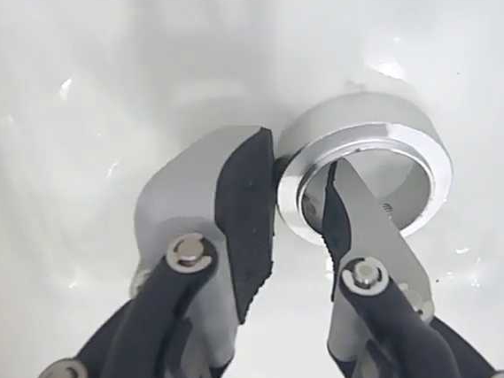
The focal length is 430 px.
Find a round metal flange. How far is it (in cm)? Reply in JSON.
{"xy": [406, 188], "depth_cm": 12.8}
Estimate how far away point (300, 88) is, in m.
0.105
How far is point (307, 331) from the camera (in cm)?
18.4
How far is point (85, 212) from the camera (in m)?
0.128
